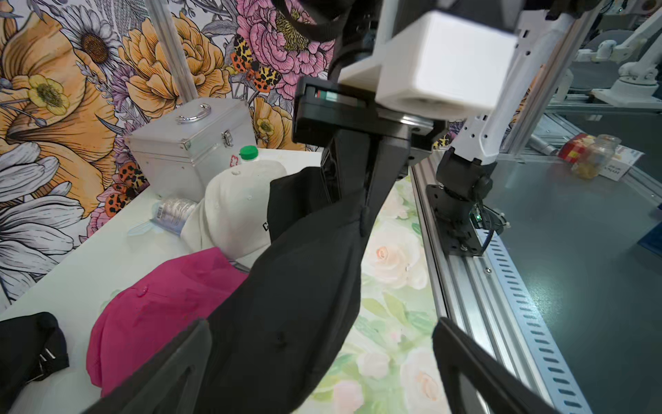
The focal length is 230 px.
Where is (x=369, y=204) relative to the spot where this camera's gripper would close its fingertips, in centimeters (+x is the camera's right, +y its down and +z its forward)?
(2.8, -4.8, 4.8)

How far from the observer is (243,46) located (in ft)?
2.182

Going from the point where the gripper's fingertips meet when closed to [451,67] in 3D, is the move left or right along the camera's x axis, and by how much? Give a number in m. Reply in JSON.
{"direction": "right", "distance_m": 0.037}

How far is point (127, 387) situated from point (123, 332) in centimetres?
32.4

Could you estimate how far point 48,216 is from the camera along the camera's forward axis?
44.6 cm

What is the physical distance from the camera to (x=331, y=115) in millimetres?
140

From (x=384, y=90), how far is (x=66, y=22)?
704 mm

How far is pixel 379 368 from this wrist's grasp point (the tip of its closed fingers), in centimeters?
27.9

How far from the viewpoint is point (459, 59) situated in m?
0.068

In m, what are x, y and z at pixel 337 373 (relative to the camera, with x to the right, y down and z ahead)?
(0.018, 0.216, 0.309)

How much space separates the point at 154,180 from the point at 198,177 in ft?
0.433

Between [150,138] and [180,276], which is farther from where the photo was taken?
[150,138]

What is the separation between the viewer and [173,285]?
12.13 inches

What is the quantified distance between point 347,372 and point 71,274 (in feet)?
1.721

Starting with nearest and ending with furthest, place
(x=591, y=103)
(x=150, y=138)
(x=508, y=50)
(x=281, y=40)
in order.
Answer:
(x=508, y=50), (x=150, y=138), (x=281, y=40), (x=591, y=103)

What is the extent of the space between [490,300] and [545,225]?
25.1 centimetres

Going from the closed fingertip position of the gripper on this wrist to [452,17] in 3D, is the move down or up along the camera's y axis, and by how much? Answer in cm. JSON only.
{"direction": "up", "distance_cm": 9.9}

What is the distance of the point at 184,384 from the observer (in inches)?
2.96

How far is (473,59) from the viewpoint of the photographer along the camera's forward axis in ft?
0.223

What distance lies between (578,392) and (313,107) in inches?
17.57

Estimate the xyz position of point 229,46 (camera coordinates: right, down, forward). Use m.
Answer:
(-0.272, -0.415, 0.671)

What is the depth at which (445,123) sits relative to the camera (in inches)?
6.00

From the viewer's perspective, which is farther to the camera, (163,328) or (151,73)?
(151,73)

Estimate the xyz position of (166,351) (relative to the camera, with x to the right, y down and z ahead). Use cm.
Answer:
(-4.8, 4.3, 7.1)

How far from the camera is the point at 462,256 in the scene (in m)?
0.437

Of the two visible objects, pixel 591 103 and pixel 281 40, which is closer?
pixel 281 40

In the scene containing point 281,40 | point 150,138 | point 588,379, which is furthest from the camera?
point 281,40
